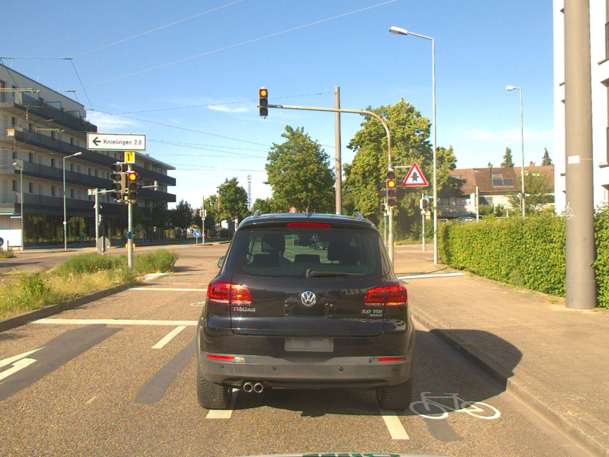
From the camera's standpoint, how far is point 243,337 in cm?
473

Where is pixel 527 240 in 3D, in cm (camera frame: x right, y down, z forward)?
(514, 26, 1407)

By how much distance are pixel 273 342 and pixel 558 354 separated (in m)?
3.94

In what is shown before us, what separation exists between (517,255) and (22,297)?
11.1 meters

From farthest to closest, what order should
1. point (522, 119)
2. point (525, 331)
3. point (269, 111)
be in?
point (522, 119) > point (269, 111) > point (525, 331)

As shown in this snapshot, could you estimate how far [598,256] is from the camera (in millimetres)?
10774

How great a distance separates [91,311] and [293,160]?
56775mm

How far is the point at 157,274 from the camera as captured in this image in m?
20.9

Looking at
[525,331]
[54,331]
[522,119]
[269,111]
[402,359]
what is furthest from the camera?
[522,119]

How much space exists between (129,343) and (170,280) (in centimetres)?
1049

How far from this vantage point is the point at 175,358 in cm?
738

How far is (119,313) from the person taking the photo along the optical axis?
36.5ft

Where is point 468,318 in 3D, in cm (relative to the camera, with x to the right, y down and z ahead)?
(268, 141, 1000)

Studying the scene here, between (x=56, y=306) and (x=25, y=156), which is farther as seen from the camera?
(x=25, y=156)

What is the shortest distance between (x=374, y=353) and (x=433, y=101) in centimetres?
2005

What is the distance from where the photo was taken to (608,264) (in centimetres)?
1070

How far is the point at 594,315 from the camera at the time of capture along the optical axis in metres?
9.79

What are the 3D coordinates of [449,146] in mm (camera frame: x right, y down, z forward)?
(12086, -6572, 51007)

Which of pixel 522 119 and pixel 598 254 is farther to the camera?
pixel 522 119

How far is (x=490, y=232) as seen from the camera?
55.4 feet

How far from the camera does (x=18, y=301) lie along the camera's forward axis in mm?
11482

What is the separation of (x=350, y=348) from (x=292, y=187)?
63313 mm

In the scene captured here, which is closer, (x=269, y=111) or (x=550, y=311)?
(x=550, y=311)
